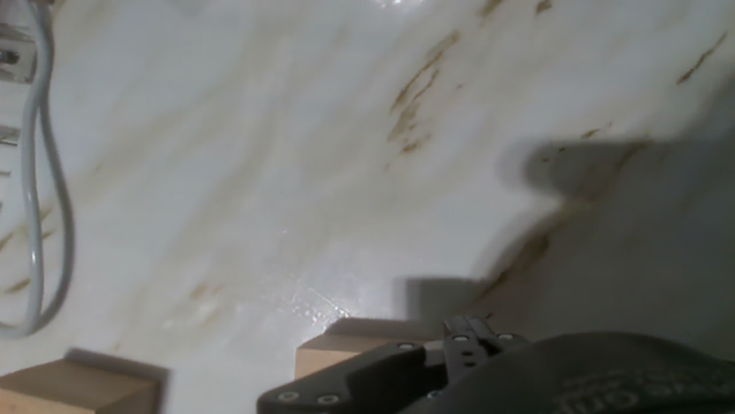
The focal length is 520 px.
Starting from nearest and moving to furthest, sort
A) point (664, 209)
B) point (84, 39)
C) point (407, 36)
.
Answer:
point (664, 209), point (407, 36), point (84, 39)

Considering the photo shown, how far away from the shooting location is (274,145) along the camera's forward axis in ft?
0.973

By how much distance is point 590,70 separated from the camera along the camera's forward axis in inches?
11.10

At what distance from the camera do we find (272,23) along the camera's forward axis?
0.305 metres

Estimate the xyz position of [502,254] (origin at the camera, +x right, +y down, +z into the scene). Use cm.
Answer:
(7.2, 2.5, 27.6)

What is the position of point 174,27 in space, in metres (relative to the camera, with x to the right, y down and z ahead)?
(-0.114, -0.106, 0.311)

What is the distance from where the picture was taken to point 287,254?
289mm

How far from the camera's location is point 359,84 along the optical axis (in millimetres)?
295

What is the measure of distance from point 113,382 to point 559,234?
246 mm

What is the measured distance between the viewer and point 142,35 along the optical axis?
12.33 inches

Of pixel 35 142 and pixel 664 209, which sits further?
pixel 35 142

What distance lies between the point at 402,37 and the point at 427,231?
4.35 inches

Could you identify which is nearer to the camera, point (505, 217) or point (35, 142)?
point (505, 217)

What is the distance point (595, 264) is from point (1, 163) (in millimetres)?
345

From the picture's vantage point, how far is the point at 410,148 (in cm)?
28.8

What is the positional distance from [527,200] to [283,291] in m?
0.142

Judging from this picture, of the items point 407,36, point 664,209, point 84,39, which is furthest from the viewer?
point 84,39

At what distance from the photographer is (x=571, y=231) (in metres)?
0.274

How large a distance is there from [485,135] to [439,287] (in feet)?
0.284

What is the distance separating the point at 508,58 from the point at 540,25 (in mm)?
25

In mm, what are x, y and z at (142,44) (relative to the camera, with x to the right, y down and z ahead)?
(-133, -96, 312)

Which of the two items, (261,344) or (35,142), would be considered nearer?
(261,344)

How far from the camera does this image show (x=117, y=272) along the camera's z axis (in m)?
0.299
